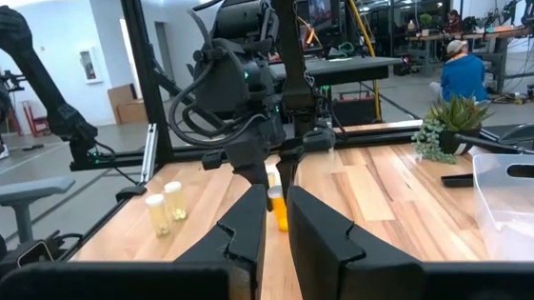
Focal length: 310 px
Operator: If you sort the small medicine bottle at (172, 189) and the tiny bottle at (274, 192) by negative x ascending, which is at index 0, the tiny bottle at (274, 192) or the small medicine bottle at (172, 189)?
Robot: The tiny bottle
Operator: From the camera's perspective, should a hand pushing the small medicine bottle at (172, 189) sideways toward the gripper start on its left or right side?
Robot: Left
